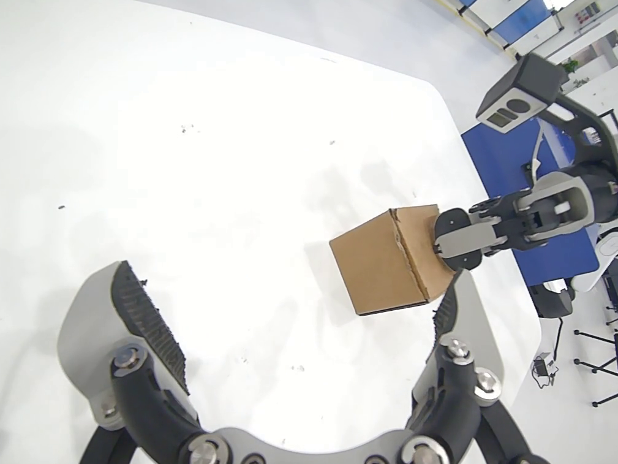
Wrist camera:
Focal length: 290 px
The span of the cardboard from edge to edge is 89 mm.
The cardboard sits 261 mm from the camera.
